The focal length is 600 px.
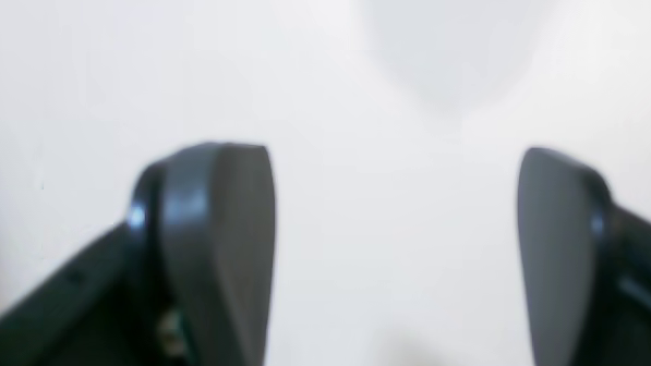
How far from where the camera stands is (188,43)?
179mm

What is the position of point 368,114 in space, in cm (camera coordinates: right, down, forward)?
(1.4, -2.2, 19.6)

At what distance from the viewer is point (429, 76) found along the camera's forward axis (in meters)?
0.203

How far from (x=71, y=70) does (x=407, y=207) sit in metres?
0.105

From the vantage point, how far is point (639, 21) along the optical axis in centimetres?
23.5

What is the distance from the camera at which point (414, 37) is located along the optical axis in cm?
20.2

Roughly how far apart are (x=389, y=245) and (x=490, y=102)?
6.3 cm

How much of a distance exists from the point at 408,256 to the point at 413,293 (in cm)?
1.3

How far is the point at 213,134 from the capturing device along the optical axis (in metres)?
0.180

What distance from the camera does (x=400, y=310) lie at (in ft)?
0.646

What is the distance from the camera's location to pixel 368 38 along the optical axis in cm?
19.7

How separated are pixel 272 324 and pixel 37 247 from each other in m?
0.067

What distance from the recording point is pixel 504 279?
21.0cm

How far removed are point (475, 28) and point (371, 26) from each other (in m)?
0.040

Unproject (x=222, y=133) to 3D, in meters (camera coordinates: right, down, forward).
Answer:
(-0.029, -0.014, 0.181)

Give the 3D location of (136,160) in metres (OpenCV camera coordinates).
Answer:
(-0.051, -0.006, 0.173)

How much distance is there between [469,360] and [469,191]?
6.0 centimetres

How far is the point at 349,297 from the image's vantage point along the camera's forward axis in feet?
0.628
